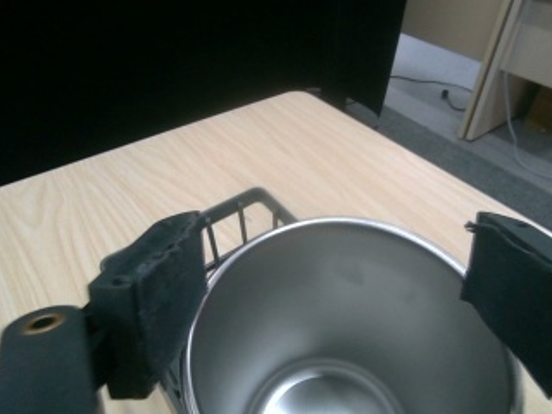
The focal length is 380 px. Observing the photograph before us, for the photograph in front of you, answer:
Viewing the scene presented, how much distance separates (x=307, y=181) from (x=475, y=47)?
1.358 m

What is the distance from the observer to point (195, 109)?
3.088 ft

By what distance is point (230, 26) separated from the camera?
0.876m

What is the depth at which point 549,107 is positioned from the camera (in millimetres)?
1528

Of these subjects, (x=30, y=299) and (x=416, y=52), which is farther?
(x=416, y=52)

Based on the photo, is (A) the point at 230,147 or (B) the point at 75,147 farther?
(B) the point at 75,147

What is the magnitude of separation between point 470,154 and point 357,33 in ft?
2.318

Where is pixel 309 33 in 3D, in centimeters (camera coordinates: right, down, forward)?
(9.5, -48.3, 103.8)

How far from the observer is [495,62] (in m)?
1.314

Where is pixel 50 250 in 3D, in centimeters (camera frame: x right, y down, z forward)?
(-18.6, 3.7, 32.4)

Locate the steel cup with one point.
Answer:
(344, 328)

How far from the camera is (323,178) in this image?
385 mm

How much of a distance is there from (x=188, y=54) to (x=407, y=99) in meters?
1.343

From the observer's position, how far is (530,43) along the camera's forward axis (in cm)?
122.8

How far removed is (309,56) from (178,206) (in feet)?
2.858

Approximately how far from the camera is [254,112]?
19.28 inches

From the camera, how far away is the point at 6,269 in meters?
0.311

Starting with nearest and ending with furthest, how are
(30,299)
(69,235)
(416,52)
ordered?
(30,299) → (69,235) → (416,52)
